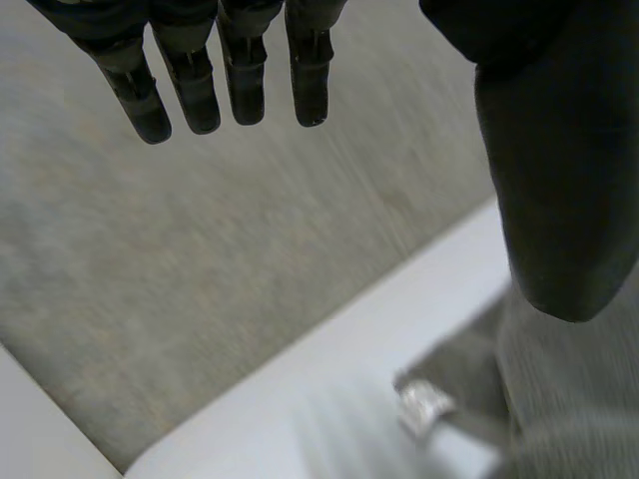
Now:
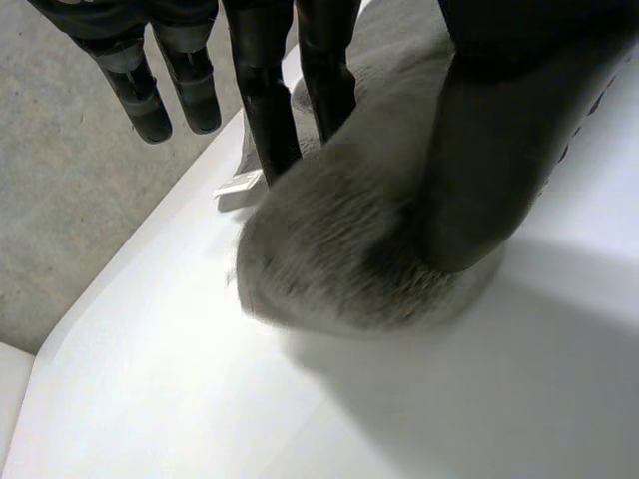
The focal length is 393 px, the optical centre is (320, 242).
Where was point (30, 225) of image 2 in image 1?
[164, 351]
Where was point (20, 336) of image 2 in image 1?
[117, 449]
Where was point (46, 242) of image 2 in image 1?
[170, 369]
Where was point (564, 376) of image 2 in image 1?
out of view
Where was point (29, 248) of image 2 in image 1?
[155, 371]
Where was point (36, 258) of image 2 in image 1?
[157, 381]
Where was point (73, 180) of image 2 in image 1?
[211, 320]
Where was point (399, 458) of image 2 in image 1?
out of view
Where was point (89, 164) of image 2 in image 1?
[229, 309]
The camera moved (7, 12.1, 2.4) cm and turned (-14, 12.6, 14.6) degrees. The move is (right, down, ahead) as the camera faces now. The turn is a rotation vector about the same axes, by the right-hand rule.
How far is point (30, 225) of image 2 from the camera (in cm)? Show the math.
Match in image 1: (164, 351)
Lens distortion: small
With the camera's turn undone = (164, 351) rotated by (14, -12.6, -14.6) degrees = (89, 308)
Shift in y = 308 - 225 = 83 px
Pixels from centre = 308 - 242 = 66 px
Depth = (focal length * move down - pixels from centre * move ahead) / shift = (393 * 12.1 - 66 * 2.4) / 83 = (4755.3 - 158.4) / 83 = 4596.9 / 83 = 55.4 cm
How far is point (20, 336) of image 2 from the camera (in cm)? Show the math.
Match in image 1: (117, 449)
Lens distortion: small
With the camera's turn undone = (117, 449) rotated by (14, -12.6, -14.6) degrees = (76, 411)
Shift in y = 411 - 336 = 75 px
Pixels from centre = 411 - 242 = 169 px
Depth = (focal length * move down - pixels from centre * move ahead) / shift = (393 * 12.1 - 169 * 2.4) / 75 = (4755.3 - 405.6) / 75 = 4349.7 / 75 = 58.0 cm
